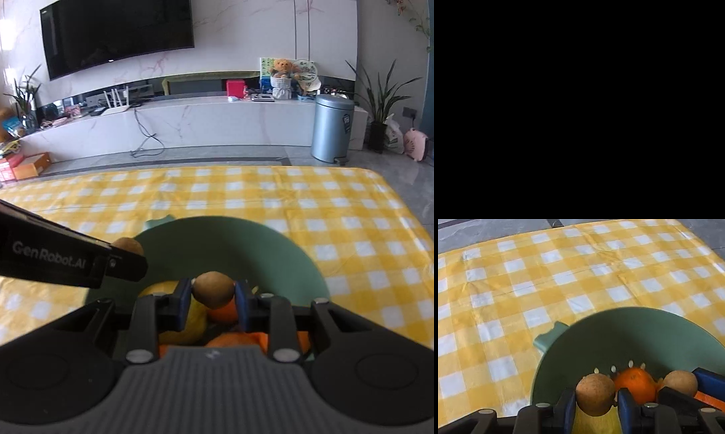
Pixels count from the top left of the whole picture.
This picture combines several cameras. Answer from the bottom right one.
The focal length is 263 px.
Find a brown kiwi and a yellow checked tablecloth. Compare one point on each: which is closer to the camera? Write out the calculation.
Brown kiwi: at (594, 394), depth: about 14.1 cm
Yellow checked tablecloth: at (457, 309), depth: about 32.0 cm
Depths: 14.1 < 32.0
Closer: brown kiwi
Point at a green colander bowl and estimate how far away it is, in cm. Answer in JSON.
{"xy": [654, 329], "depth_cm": 27.1}
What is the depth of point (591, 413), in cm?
14.2
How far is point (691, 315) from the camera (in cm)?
37.8
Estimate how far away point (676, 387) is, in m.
0.180
